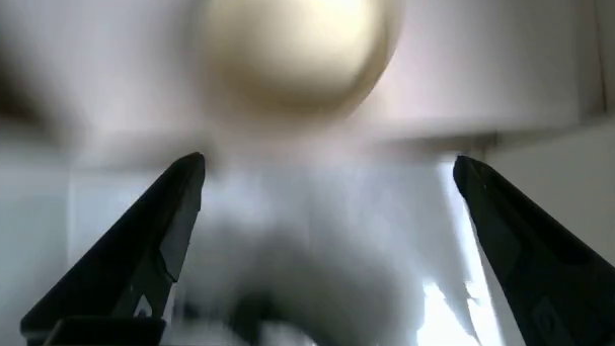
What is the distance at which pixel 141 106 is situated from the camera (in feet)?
0.96

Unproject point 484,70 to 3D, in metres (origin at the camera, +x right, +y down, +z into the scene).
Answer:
(0.131, -0.076, 0.245)

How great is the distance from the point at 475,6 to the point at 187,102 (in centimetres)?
24.4

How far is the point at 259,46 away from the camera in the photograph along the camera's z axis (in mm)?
279

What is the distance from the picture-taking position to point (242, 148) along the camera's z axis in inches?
11.33

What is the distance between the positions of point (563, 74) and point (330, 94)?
16.6cm

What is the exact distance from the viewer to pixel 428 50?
255mm

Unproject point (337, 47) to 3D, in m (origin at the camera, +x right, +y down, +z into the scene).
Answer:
(0.025, -0.102, 0.270)

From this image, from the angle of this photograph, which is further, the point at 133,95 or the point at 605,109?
the point at 133,95

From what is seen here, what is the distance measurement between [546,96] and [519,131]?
0.03 m

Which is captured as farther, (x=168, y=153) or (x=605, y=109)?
(x=168, y=153)

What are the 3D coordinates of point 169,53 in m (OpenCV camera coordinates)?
(-0.122, -0.106, 0.293)

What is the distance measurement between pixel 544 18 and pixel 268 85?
0.21 metres

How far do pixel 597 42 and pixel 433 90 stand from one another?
11.2 centimetres

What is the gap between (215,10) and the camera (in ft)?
0.93

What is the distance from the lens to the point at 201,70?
0.29 metres

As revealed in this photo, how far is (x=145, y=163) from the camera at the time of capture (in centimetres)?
29.9

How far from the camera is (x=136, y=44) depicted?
0.972ft

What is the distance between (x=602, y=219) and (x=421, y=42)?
6.63 inches

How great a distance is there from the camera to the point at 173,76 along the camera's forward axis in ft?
0.96
